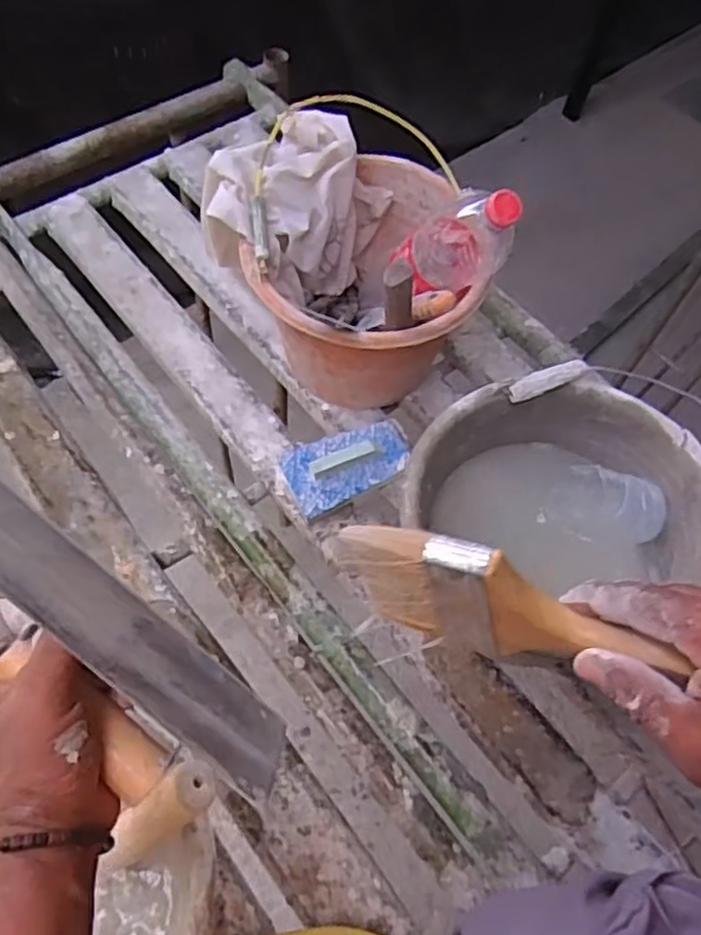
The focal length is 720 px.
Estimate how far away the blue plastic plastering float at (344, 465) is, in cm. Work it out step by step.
Endpoints: (290, 491), (403, 434)
Actual size ≈ 14.9 cm
Size in the image = √((403 − 290)² + (491 − 434)²) = 127 px
Distance from the camera = focal length × actual size ÷ size in the image = 720 × 14.9 ÷ 127 = 84.5 cm
